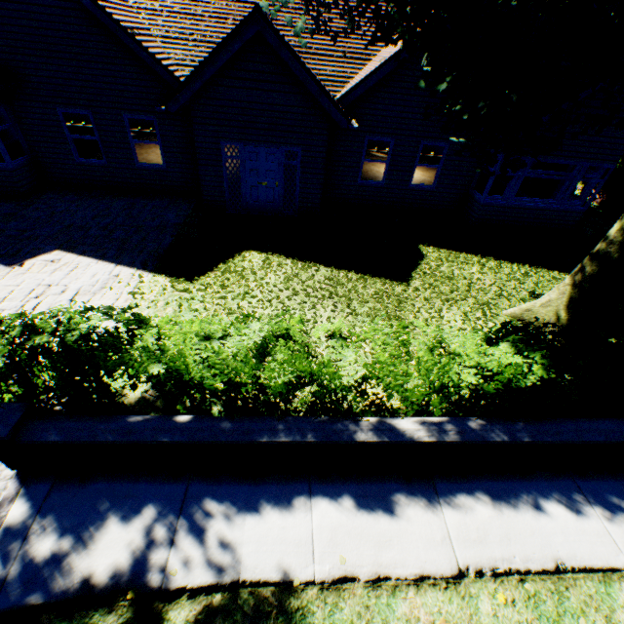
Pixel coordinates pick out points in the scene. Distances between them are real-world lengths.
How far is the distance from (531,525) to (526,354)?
2272 mm

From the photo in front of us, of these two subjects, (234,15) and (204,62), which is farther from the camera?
(234,15)

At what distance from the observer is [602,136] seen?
10.1 metres

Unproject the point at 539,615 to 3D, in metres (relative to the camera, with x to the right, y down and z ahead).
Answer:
(2.55, 3.40, 3.49)

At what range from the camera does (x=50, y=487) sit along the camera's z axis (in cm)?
403

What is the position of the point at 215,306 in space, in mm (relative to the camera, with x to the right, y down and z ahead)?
(-2209, -123, 7176)

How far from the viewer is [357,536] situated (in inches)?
154

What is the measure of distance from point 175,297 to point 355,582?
625 cm

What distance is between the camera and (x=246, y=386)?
4.00m

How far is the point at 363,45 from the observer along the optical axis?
1046 centimetres

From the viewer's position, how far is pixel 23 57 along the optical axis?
910cm

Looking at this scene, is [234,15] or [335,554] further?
[234,15]

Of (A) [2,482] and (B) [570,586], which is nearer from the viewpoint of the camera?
(B) [570,586]

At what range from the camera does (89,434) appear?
389 centimetres

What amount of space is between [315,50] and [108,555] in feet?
44.0

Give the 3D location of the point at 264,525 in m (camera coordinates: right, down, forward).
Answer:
(-0.59, 2.68, 3.92)

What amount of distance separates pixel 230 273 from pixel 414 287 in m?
4.92

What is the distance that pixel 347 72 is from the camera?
33.5 ft

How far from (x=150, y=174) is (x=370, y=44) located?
10.0m

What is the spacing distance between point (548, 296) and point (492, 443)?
444 centimetres

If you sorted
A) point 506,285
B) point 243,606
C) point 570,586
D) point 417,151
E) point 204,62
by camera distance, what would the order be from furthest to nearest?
point 417,151 → point 506,285 → point 204,62 → point 570,586 → point 243,606

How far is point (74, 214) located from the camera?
10016 mm

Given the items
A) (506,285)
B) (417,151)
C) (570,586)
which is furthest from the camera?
(417,151)
